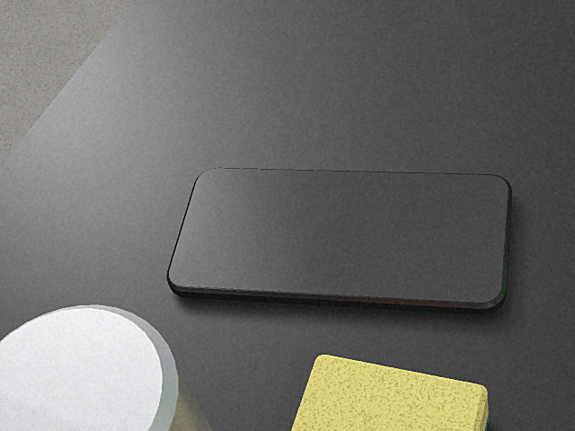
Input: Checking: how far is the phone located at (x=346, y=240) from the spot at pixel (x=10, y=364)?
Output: 7.2in
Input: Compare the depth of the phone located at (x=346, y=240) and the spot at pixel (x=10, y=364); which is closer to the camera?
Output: the spot at pixel (x=10, y=364)
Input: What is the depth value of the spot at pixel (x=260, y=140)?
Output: 20.5in
